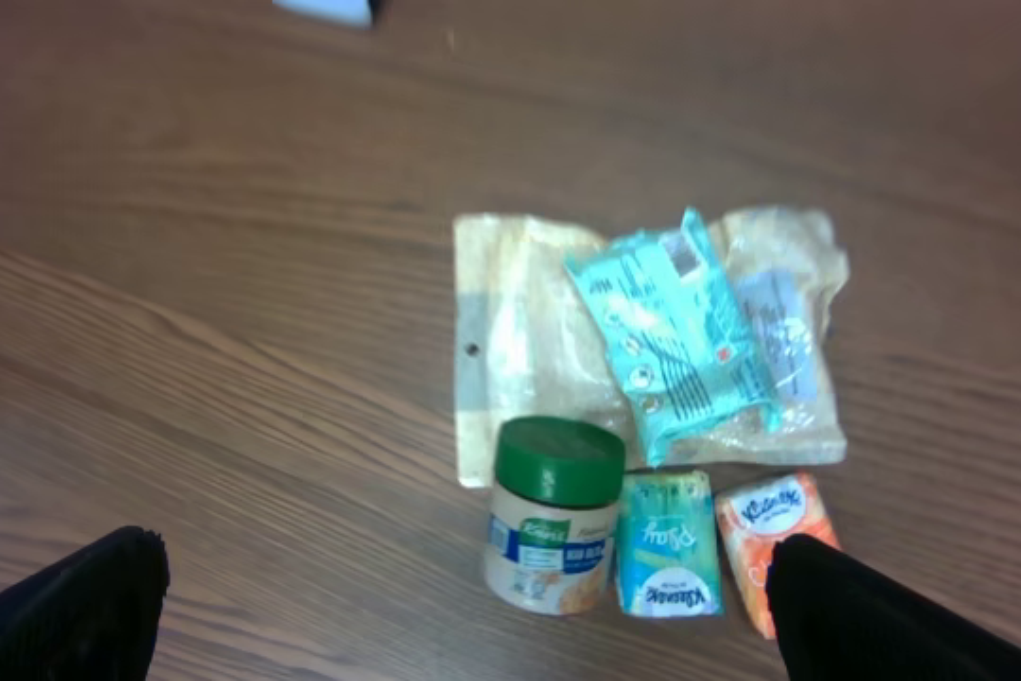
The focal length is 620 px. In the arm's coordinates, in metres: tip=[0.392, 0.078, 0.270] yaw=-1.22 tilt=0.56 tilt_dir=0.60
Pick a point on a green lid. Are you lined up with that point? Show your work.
Green lid: at (562, 456)
Spot straight below the gripper: (544, 459)
Gap right in the picture ≈ 0.008 m
Gap up in the picture ≈ 0.001 m
Picture right, in the arm's axes = (cos(yaw), sin(yaw)) = (cos(-1.22), sin(-1.22)) = (0.344, -0.939)
Picture up, in the arm's axes = (-sin(yaw), cos(yaw)) = (0.939, 0.344)
Move = gap right × picture right + gap up × picture up = 0.008 × (0.344, -0.939) + 0.001 × (0.939, 0.344) = (0.004, -0.007) m
Target = tip + move = (0.392, 0.078) + (0.004, -0.007) = (0.396, 0.071) m
Length of the move = √(0.004² + (-0.007)²) = 0.008 m
Lined up (within 0.02 m)? 0.008 < 0.02, so yes
